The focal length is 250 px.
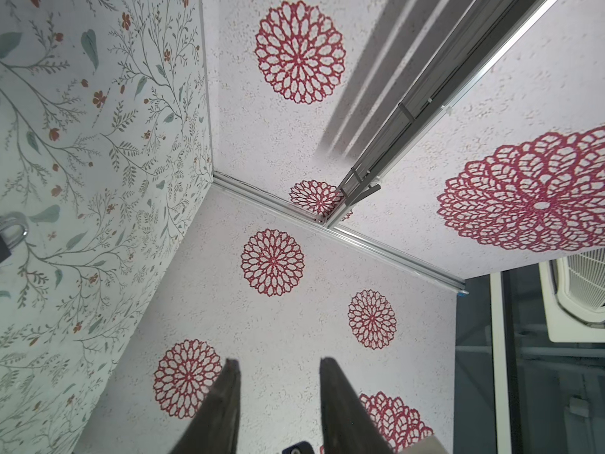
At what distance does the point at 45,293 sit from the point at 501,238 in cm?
92.8

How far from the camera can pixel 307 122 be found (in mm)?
582

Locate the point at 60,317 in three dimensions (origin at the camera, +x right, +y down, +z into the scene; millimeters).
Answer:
(-324, 113, 315)

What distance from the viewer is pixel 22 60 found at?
17.5cm

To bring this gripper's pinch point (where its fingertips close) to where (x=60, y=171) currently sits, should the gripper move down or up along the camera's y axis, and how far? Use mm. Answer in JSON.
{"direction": "up", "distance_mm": 103}

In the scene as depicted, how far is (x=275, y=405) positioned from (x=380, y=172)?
617 millimetres

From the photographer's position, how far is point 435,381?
823 mm

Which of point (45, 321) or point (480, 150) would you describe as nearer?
point (45, 321)

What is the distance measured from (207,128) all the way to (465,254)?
0.814 meters

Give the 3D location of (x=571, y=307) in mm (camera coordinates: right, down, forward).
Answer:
(1214, 340, 1253)

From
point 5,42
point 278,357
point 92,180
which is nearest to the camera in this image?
point 5,42

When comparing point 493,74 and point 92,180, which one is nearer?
point 92,180

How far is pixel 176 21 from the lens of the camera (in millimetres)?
337

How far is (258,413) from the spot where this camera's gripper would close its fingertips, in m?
0.706

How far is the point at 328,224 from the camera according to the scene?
0.857 m

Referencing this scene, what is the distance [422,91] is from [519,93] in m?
0.190

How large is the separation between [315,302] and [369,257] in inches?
10.04

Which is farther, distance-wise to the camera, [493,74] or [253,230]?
[253,230]

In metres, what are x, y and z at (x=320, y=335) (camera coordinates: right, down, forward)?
(0.050, 0.308, 0.776)

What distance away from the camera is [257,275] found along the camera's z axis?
2.583ft

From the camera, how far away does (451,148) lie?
53.0 centimetres

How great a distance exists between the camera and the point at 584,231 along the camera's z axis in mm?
605

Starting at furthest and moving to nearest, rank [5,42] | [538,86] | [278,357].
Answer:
[278,357], [538,86], [5,42]

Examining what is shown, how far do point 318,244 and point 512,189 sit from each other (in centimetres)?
51.7

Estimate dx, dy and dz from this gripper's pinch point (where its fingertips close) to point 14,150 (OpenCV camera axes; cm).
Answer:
(-22.9, -10.9, 9.6)

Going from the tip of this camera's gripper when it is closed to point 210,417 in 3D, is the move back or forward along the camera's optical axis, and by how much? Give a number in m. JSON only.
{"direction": "back", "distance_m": 0.029}

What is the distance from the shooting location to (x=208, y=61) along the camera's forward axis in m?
0.510
